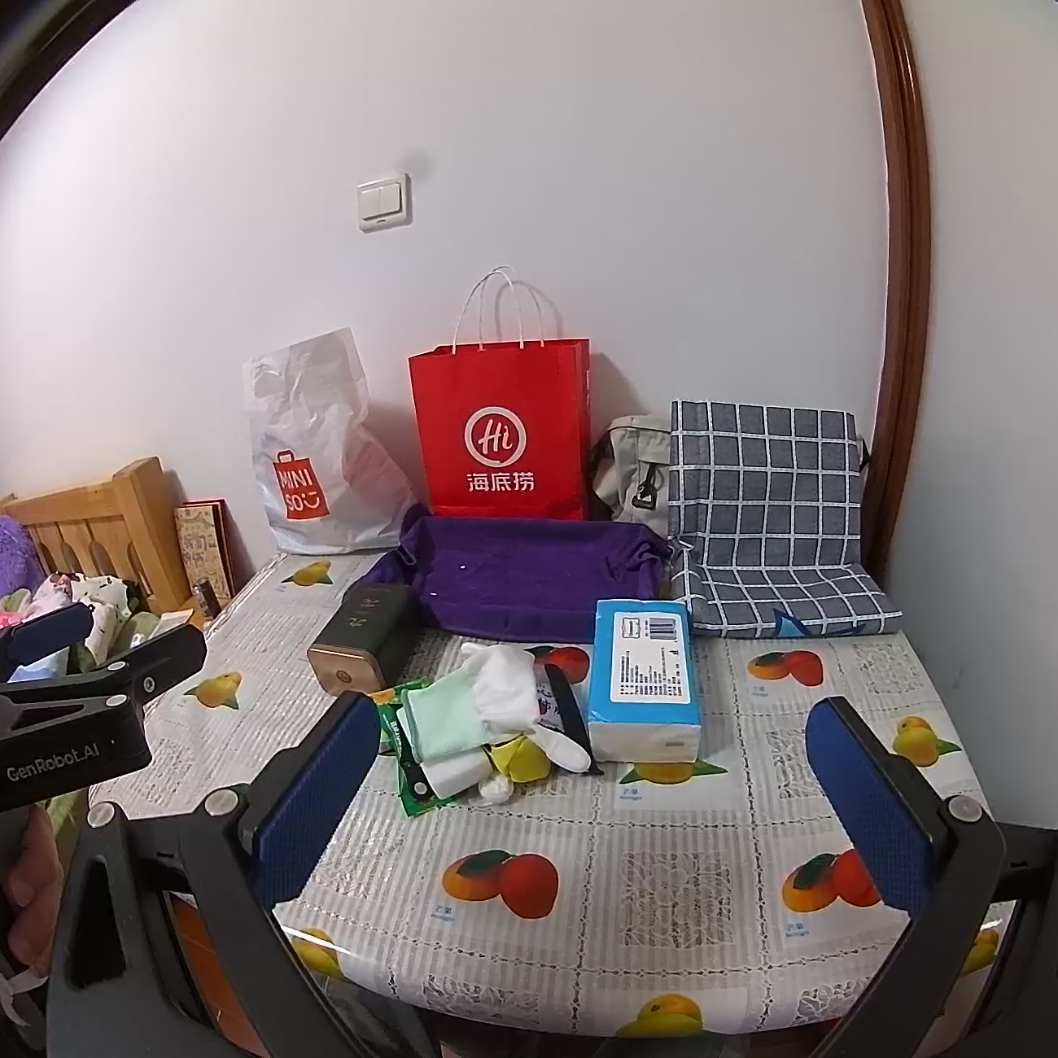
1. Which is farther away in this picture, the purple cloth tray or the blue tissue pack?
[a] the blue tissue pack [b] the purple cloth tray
[b] the purple cloth tray
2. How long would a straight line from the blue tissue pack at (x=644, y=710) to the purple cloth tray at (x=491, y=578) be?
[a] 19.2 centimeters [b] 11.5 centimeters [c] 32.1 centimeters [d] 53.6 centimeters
[c] 32.1 centimeters
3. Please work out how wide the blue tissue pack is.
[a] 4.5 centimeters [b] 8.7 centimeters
[b] 8.7 centimeters
